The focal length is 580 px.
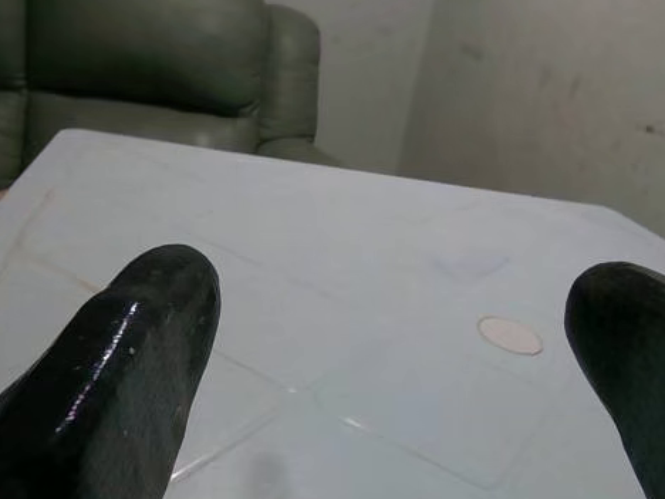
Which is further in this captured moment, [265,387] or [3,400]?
[265,387]

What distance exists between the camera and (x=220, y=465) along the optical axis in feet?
0.855

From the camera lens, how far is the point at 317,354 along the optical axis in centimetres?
35.4

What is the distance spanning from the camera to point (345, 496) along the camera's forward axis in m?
0.259

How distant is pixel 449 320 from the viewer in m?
0.431

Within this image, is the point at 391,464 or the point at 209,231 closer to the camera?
the point at 391,464

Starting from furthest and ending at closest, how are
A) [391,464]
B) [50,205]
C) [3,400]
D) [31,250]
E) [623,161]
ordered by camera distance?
[623,161] > [50,205] > [31,250] > [391,464] > [3,400]

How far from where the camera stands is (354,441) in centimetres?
29.2

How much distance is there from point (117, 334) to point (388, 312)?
14.24 inches

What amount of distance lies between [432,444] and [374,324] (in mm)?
115

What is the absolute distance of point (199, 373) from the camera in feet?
0.311

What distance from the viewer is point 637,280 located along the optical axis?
0.086 metres

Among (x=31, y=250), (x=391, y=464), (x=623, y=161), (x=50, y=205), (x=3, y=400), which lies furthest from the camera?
(x=623, y=161)

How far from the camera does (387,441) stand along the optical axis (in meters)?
0.296

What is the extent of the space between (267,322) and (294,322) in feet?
0.061

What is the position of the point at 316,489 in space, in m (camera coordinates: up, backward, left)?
(-0.106, -0.258, 0.007)

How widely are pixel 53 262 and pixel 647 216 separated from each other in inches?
34.26

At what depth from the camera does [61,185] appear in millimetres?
522

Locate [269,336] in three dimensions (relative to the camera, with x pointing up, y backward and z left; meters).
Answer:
(-0.053, -0.362, 0.039)

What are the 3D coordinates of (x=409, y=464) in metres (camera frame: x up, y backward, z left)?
(-0.105, -0.284, -0.038)

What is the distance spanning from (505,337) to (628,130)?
2.291ft
